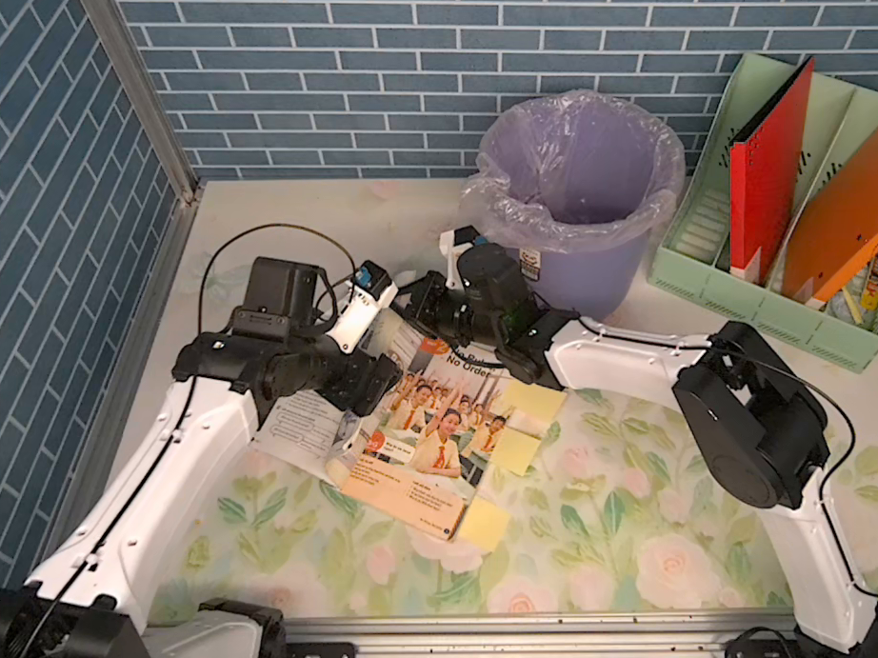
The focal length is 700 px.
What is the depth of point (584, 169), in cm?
101.9
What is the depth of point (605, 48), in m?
1.059
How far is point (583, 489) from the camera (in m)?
0.889
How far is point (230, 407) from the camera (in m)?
0.531
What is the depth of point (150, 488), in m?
0.467
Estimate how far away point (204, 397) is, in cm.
53.2
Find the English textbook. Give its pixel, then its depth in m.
(420, 455), 0.901 m
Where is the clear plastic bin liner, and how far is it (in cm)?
(562, 171), 102.3 cm
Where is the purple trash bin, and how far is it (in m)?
(572, 182), 1.041 m
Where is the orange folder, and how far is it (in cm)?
(872, 195), 80.4 cm
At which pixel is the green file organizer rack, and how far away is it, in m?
(804, 207), 1.147 m
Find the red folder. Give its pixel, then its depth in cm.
(768, 167), 88.8 cm
